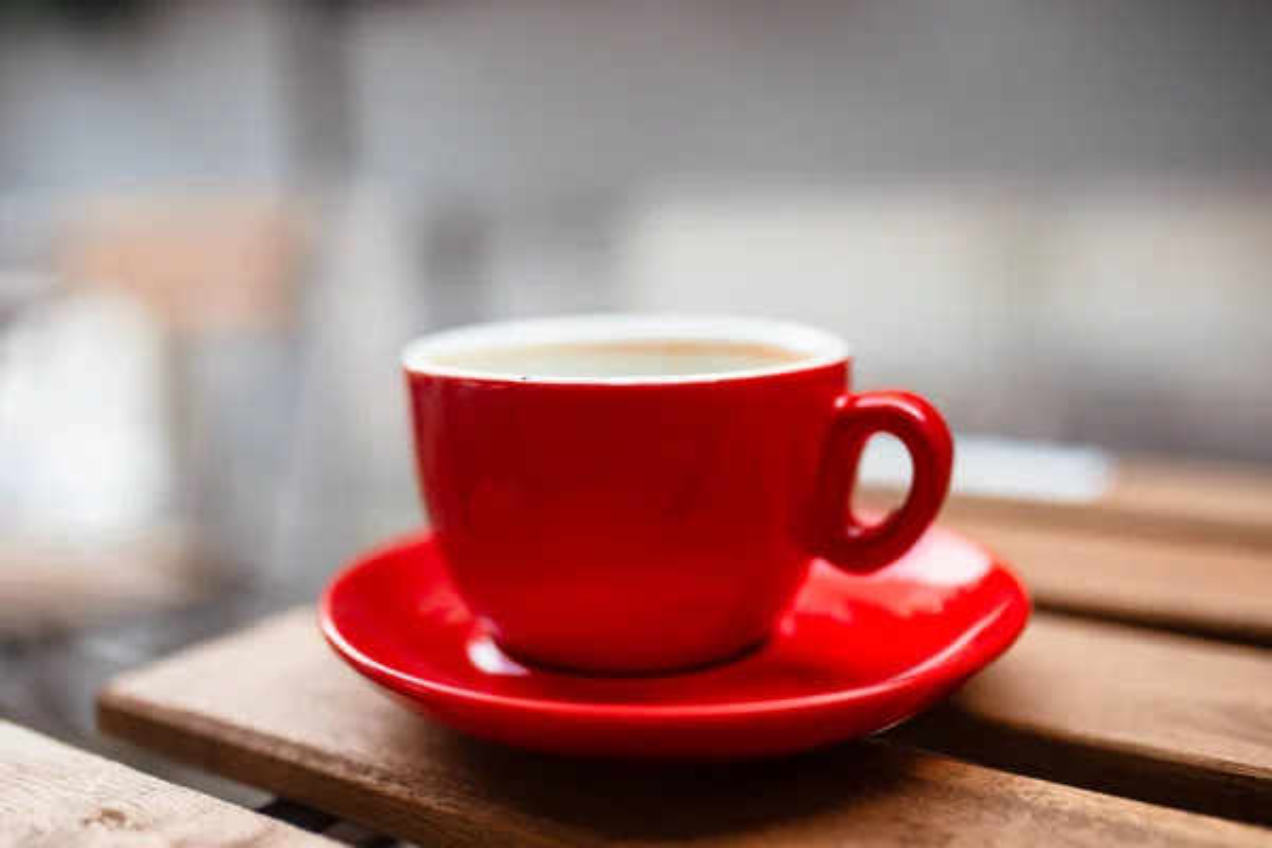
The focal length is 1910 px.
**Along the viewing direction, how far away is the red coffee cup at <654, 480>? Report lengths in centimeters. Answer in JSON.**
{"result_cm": 36}

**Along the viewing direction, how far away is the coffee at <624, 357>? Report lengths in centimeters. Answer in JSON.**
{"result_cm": 43}

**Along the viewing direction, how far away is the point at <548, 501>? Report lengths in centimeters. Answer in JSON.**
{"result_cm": 37}

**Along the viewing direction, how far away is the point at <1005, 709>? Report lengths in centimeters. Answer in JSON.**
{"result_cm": 38}

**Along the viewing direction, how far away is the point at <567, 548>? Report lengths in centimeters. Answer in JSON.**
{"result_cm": 37}

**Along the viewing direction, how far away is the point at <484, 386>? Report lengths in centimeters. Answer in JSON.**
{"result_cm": 36}

